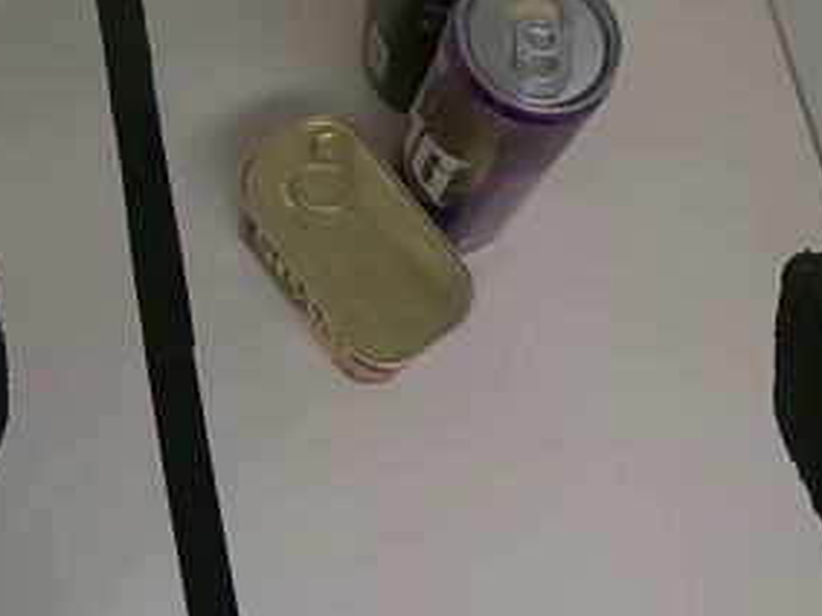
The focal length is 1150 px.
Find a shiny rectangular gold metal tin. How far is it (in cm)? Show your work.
Pixel: (370, 268)
Edge pixels: (267, 137), (426, 348)
Size in the image = sqrt((426 - 267)^2 + (348 - 137)^2) = 264 px
Actual size: about 10.2 cm
Distance = focal length * actual size / size in the image = 1150 * 10.2 / 264 = 44.4 cm
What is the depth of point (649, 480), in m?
0.479
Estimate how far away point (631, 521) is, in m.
0.472
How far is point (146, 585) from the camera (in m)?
0.423
